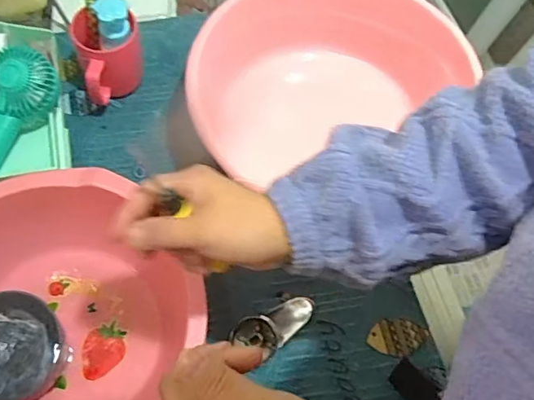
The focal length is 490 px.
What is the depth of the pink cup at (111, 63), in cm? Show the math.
Opposite edges: (90, 15), (90, 100)
Physical size ~ 11.2 cm
Size in pixels = 100 - 15 = 85 px
Distance from the camera = focal length * physical size / size in pixels = 490 * 11.2 / 85 = 64.6 cm
